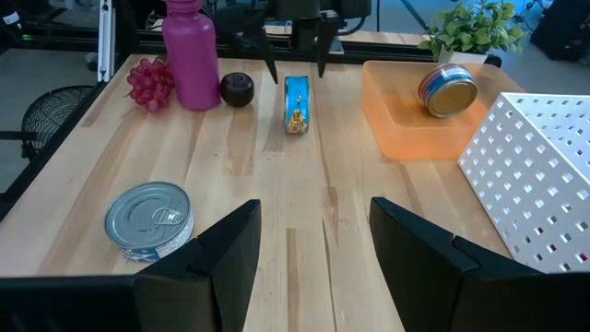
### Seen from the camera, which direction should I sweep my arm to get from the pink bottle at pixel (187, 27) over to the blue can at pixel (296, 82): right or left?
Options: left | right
right

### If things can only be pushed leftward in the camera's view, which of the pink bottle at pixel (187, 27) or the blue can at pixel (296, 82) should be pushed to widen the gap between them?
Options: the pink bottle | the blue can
the pink bottle

